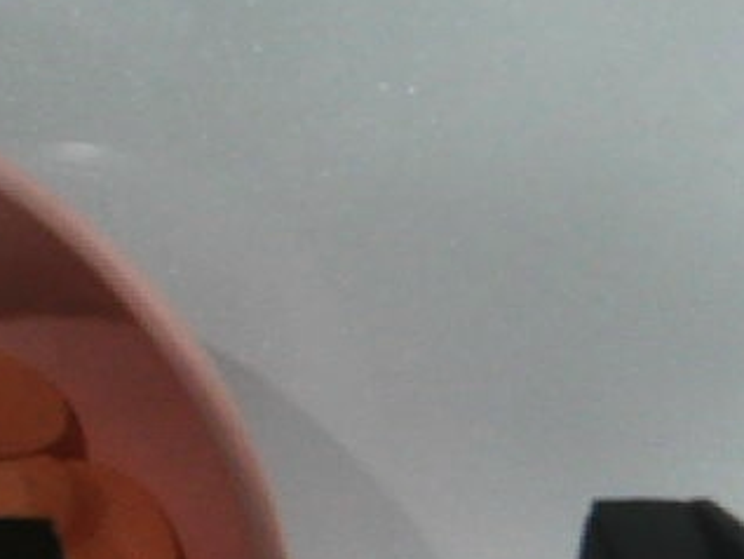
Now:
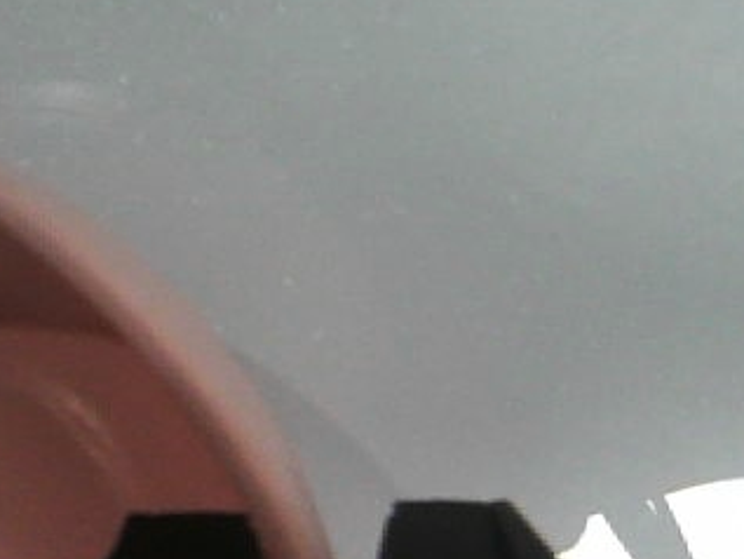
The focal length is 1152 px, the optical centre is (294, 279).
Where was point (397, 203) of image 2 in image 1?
[456, 271]
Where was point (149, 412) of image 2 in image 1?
[251, 462]
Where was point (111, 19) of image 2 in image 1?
[201, 129]
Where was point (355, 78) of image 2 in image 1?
[413, 166]
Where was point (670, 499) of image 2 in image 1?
hidden
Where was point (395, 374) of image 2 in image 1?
[464, 423]
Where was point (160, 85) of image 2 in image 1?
[245, 182]
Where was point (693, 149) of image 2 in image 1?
[713, 210]
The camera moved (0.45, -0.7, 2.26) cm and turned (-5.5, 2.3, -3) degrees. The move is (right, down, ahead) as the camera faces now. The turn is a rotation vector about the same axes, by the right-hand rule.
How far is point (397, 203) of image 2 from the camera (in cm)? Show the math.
In image 1: (456, 271)
Lens distortion: small
Corrected for the turn = (456, 271) rotated by (5.5, -2.3, 3) degrees = (413, 168)
Parallax in y = 168 - 203 = -35 px
Pixels from centre = 168 - 279 = -111 px
Depth = (focal length × move down - pixels from centre × move ahead) / parallax = (1152 × (-0.7) - (-111) × 2.26) / (-35) = (-806.4 - (-250.86)) / (-35) = -555.54 / (-35) = 15.9 cm
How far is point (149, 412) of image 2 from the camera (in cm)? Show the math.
In image 1: (251, 462)
Lens distortion: small
Corrected for the turn = (251, 462) rotated by (5.5, -2.3, 3) degrees = (199, 347)
Parallax in y = 347 - 412 = -65 px
Pixels from centre = 347 - 279 = 68 px
Depth = (focal length × move down - pixels from centre × move ahead) / parallax = (1152 × (-0.7) - 68 × 2.26) / (-65) = (-806.4 - 153.68) / (-65) = -960.08 / (-65) = 14.8 cm
